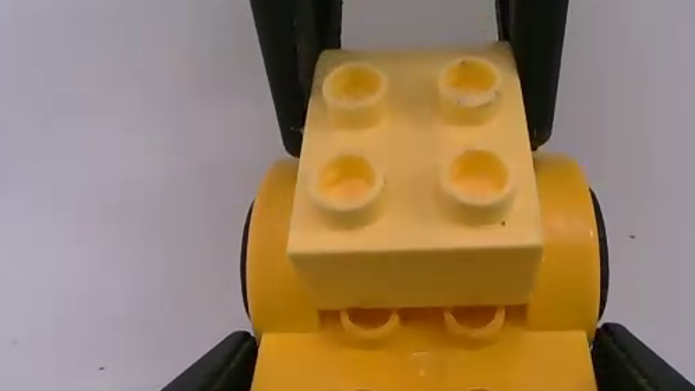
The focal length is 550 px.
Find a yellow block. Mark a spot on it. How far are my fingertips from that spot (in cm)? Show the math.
Where the fingertips would meet: at (425, 361), depth ≈ 9.5 cm
Yellow block: at (417, 212), depth ≈ 7.1 cm
Forward = object depth − fingertip depth = 7.1 − 9.5 = -2.4 cm
Right of the fingertips ≈ -0.1 cm
Down from the fingertips ≈ -2.8 cm
Total distance = √(forward² + right² + down²) = √((-2.4)² + (-0.1)² + (-2.8)²) = 3.7 cm
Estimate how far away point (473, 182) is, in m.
0.07
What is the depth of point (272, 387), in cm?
7.8
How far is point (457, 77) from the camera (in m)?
0.08
